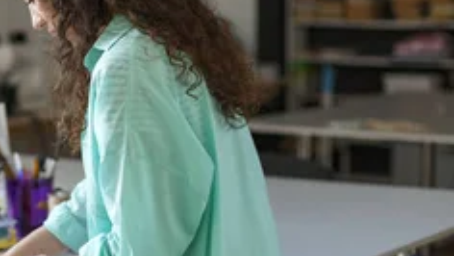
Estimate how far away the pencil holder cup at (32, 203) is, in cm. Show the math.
Endpoints: (22, 175), (22, 238)
Actual size: about 13.9 cm
Size in pixels = 238 - 175 = 63 px
Focal length: about 1570 px
Distance = focal length * actual size / size in pixels = 1570 * 13.9 / 63 = 346.4 cm
